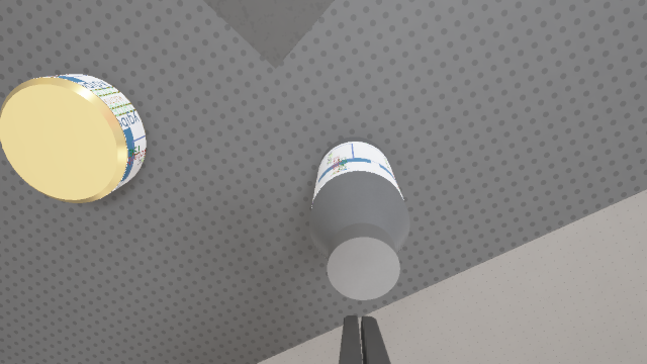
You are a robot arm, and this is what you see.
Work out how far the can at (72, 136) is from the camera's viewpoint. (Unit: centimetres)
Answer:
24.8 cm
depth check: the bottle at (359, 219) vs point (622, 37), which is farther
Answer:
Point (622, 37)
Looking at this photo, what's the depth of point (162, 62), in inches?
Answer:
10.4 in
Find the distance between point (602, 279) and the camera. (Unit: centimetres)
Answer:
121.5 cm
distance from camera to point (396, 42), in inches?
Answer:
10.0 in
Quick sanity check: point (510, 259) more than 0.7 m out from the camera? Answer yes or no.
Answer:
Yes
